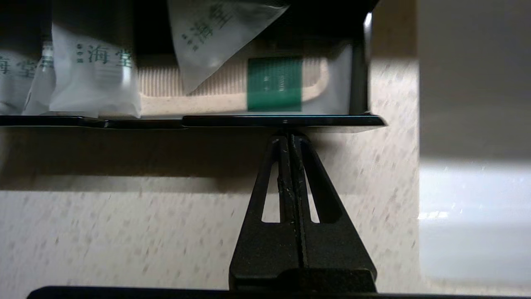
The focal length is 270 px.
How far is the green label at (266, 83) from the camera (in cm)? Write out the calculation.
True span ≈ 3.1 cm
Opposite edges: (247, 83), (302, 83)
Span in pixels = 302 − 247 = 55 px
Distance = focal length × true span ÷ span in pixels = 270 × 3.1 ÷ 55 = 15.2 cm
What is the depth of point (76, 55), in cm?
13.8
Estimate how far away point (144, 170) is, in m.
0.168
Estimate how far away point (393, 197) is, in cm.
16.4
